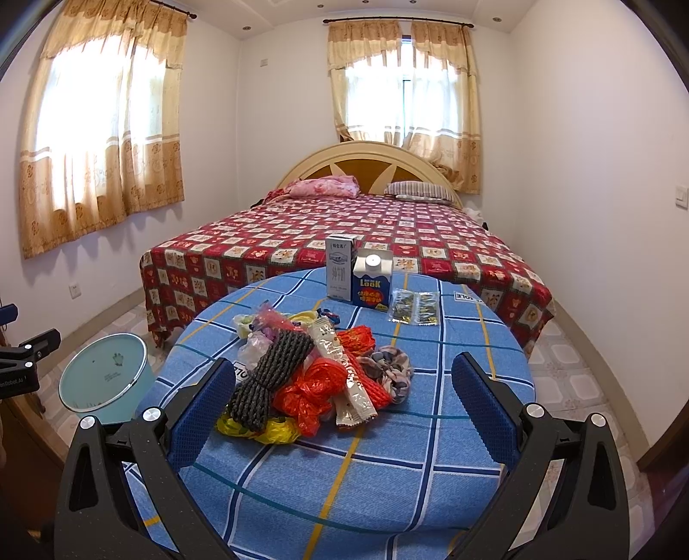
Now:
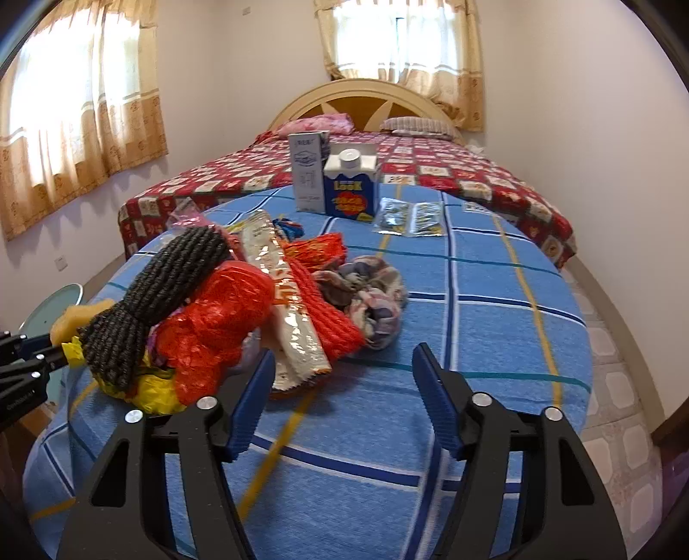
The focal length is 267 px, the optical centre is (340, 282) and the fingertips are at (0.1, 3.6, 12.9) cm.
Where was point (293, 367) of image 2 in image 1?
[358, 413]
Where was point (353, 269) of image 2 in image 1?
[382, 356]
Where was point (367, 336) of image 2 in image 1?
[392, 397]
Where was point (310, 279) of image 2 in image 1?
[356, 362]
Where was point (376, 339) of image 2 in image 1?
[397, 398]
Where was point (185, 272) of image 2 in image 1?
[293, 361]
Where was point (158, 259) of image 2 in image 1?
[275, 353]
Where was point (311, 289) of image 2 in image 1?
[359, 369]
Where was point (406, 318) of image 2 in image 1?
[412, 385]
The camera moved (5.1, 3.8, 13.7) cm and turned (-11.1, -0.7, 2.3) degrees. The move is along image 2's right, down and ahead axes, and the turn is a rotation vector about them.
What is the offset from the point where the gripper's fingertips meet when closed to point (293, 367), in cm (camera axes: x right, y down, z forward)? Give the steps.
Same point in image 1: (358, 413)
Lens distortion: small
With the camera's turn undone = (358, 413) rotated by (11.1, 0.7, -2.3) degrees = (364, 353)
Shift in x = 364 - 293 = 71 px
Pixels from centre = 364 - 340 = 24 px
Depth = (focal length × move right - pixels from centre × move ahead) / shift = (267 × 5.1 - 24 × 13.7) / 71 = (1361.7 - 328.8) / 71 = 1032.9 / 71 = 14.5 cm
Right of the camera ≈ -2.7 cm
Down from the camera ≈ 4.9 cm
From the fingertips = (right, down, depth) - fingertips = (-2.7, 4.9, 14.5) - (0.1, 3.6, 12.9) = (-2.8, 1.3, 1.6) cm
Is that point where the fingertips would close? maybe
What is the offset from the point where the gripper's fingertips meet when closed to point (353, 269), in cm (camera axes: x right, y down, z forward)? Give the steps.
Same point in image 1: (382, 356)
Lens distortion: too large to triangulate
Depth by eye ≈ 21.3 cm
Right of the camera = (x - centre x) × depth / focal length = (353 - 340) × 21.3 / 267 = 1.0 cm
Down from the camera = (y - centre y) × depth / focal length = (269 - 282) × 21.3 / 267 = -1.0 cm
From the fingertips = (right, down, depth) - fingertips = (1.0, -1.0, 21.3) - (0.1, 3.6, 12.9) = (0.9, -4.6, 8.4) cm
Is that point where the fingertips would close? no
